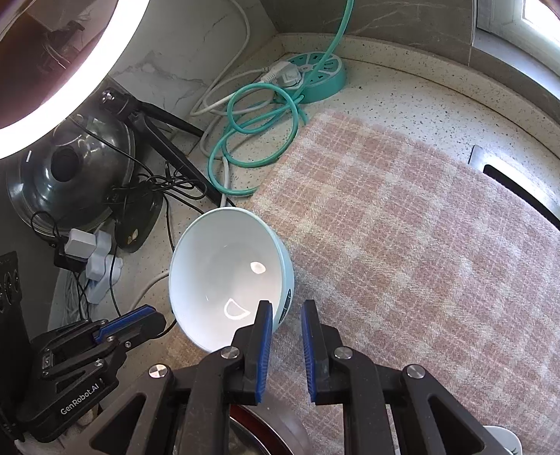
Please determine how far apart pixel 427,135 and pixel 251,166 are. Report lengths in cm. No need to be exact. ~23 cm
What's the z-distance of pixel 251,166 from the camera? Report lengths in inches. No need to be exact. Somewhere near 12 in.
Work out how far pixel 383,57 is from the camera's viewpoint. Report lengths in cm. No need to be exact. Looks like 28 cm.
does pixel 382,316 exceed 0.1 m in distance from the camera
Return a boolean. True
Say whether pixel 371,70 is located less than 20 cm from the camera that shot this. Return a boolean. False
